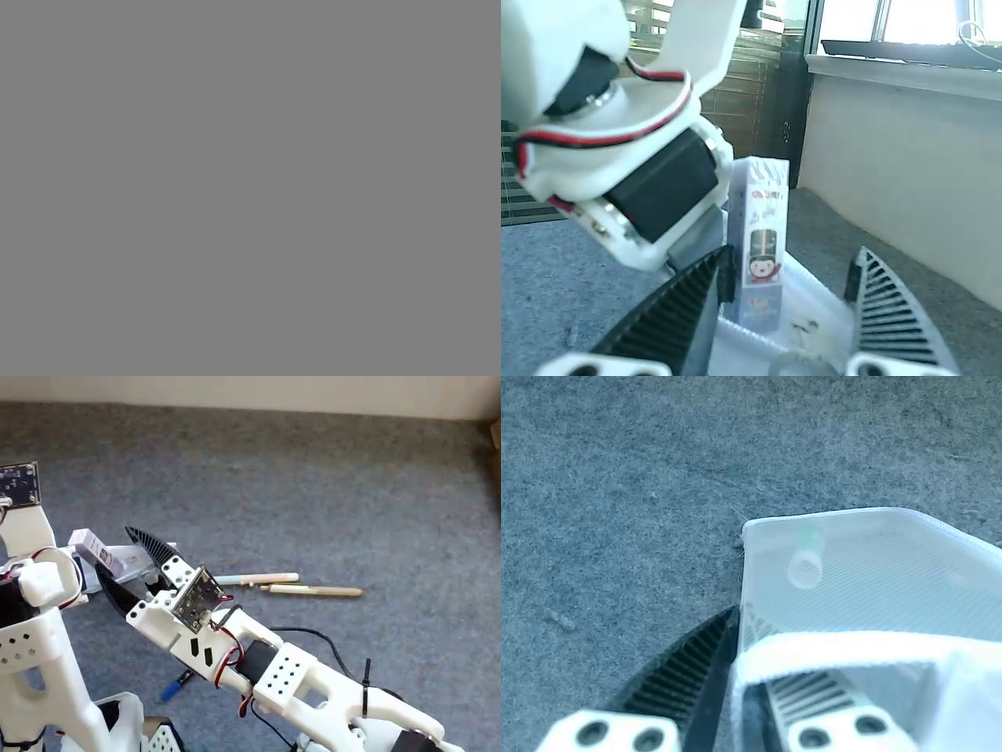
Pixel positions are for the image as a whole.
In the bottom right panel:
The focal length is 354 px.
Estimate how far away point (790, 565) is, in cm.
24.5
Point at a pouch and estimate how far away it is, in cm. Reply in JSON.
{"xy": [877, 580], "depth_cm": 24.1}
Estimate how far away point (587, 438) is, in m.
0.275
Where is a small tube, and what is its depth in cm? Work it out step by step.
Pixel: (806, 565)
Edge pixels: (804, 589), (807, 526)
Span in pixels = sqrt((807 - 804)^2 + (589 - 526)^2) = 63 px
Actual span ≈ 4.4 cm
Distance from the camera = focal length * actual span / span in pixels = 354 * 4.4 / 63 = 24.7 cm
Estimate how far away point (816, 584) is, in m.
0.243
